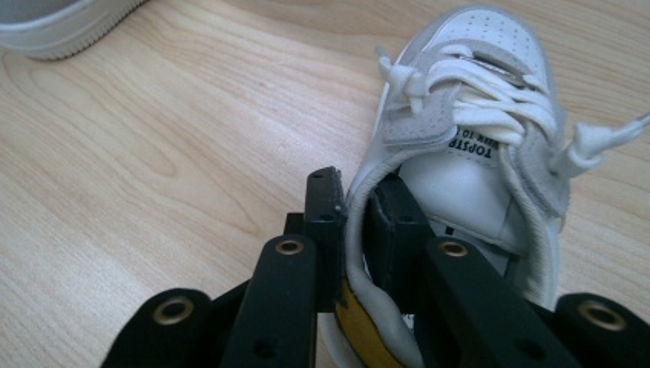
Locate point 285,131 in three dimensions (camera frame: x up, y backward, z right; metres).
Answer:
(0.025, -0.159, -0.018)

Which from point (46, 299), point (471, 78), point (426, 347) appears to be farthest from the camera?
point (46, 299)

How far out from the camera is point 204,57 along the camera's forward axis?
0.573 feet

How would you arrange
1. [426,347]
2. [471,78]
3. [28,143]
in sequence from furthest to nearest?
[28,143] > [471,78] > [426,347]

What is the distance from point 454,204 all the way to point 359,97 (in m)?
0.093

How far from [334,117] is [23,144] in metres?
0.147

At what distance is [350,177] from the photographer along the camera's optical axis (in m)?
0.150

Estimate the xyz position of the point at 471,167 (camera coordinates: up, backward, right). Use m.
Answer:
(0.004, -0.088, 0.039)

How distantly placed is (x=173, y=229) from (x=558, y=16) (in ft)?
0.757

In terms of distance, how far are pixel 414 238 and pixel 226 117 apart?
0.118 metres

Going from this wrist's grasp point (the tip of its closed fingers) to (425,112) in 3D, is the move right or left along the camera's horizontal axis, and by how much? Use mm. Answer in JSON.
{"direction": "right", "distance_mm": 19}

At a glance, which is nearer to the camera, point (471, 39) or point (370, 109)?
point (471, 39)

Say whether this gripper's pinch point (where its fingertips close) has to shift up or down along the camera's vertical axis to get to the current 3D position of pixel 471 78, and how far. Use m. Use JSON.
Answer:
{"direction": "up", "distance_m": 0.036}

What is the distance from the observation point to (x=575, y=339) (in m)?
0.053

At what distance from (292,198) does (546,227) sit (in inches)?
3.76

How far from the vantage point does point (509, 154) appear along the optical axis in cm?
8.5

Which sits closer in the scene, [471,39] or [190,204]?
[471,39]

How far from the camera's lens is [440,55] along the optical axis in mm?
102

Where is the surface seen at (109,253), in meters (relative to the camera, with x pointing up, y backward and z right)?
(-0.029, -0.137, -0.089)

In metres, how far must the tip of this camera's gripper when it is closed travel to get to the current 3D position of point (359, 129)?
0.058

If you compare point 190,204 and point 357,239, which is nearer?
point 357,239

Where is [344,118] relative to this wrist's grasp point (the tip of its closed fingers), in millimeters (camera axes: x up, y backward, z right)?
(38, -49, 1)

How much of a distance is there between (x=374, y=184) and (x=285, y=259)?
3.8 centimetres

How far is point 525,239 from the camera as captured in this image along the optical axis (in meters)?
0.084

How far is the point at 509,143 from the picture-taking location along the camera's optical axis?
0.086m

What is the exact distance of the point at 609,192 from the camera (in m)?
0.148

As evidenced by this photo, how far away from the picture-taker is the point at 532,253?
0.082 meters
